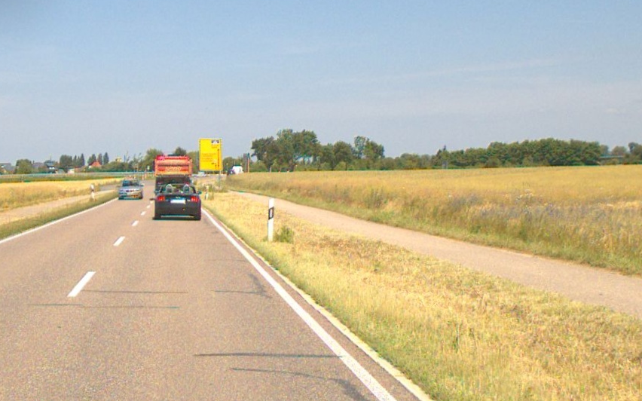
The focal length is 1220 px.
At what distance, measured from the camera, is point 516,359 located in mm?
10372

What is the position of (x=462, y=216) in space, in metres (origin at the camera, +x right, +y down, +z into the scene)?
(4.48, 0.49, 39.52)

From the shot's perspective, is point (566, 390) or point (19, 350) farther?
point (19, 350)

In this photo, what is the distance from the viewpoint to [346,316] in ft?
44.5

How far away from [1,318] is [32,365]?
134 inches

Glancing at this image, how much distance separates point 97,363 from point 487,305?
648 cm

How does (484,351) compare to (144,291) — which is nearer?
(484,351)

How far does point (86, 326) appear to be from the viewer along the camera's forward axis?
1246 cm

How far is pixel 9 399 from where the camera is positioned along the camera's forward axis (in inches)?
325

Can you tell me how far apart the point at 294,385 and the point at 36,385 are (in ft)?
6.32

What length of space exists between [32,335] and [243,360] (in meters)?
2.39

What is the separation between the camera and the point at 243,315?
13.9 meters

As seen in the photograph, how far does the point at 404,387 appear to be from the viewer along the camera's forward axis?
923 centimetres

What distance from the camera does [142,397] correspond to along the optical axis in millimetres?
8427

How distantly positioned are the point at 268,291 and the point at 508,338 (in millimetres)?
5617

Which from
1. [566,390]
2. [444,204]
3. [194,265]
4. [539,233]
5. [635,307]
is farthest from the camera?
[444,204]

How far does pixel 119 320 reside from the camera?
1290cm

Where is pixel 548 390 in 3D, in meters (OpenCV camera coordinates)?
(1.57, 1.26, 8.68)

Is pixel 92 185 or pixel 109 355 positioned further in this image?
pixel 92 185

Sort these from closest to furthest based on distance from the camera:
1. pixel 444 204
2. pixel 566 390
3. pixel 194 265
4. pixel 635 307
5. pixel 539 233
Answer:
1. pixel 566 390
2. pixel 635 307
3. pixel 194 265
4. pixel 539 233
5. pixel 444 204

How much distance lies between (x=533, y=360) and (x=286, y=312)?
14.5 feet

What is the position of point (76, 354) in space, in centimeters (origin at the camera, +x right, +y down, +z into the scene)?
(-212, 128, 1043)

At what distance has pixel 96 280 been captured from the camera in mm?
18172
